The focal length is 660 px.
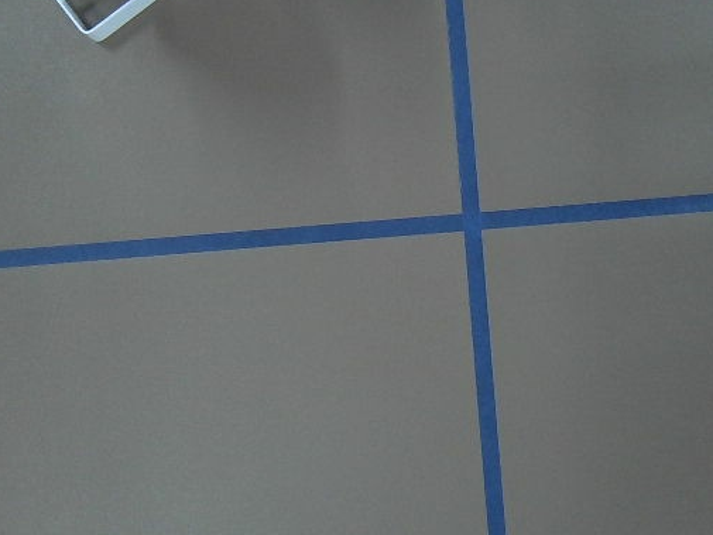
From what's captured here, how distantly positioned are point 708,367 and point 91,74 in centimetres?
38.6

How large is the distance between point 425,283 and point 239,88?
0.500ft

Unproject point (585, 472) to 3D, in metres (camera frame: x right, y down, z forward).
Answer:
(0.128, 0.115, 0.364)

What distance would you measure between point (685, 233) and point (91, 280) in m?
0.336

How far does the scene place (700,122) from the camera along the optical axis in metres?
0.356

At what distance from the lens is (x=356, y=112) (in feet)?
1.212

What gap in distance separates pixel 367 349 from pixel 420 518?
100 millimetres

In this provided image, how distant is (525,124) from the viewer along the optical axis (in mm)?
363

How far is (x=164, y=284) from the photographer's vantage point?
37.9cm

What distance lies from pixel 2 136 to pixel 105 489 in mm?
210

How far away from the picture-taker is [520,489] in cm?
36.7

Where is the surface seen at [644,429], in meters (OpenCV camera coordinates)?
(0.161, 0.091, 0.361)

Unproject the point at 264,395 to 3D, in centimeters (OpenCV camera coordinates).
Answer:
(-5.2, 7.3, 37.6)

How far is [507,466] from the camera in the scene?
0.367m

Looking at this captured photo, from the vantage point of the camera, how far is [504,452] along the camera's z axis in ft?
1.205

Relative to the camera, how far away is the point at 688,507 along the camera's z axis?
0.360 metres

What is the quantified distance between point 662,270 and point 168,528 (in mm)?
315

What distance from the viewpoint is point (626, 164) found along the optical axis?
0.360 meters
